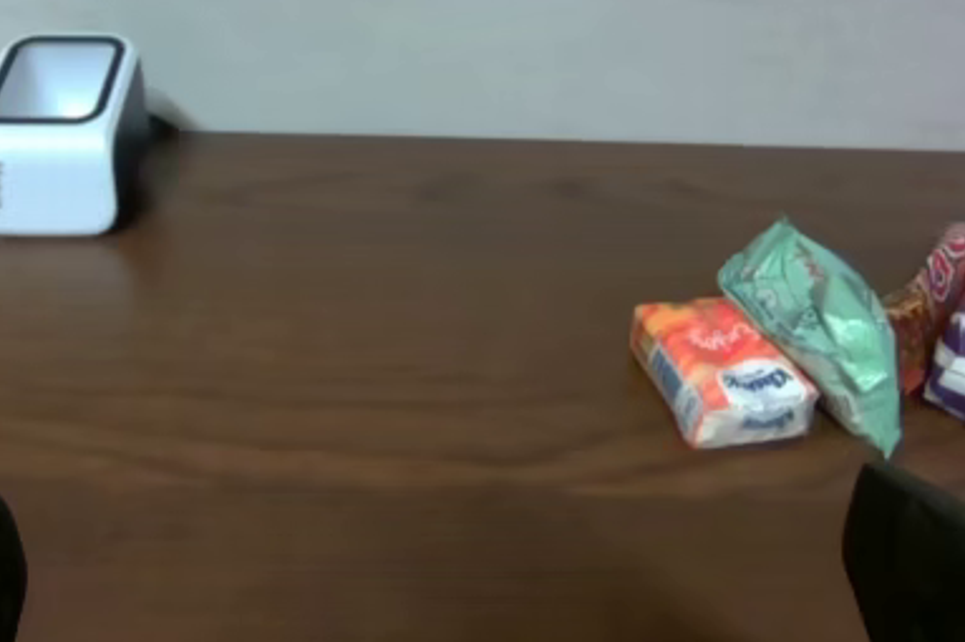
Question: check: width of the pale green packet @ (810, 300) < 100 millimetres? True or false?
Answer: True

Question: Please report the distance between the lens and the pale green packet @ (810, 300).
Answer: It's 35.2 centimetres away.

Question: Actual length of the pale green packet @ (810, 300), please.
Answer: Around 9.9 centimetres, longest side.

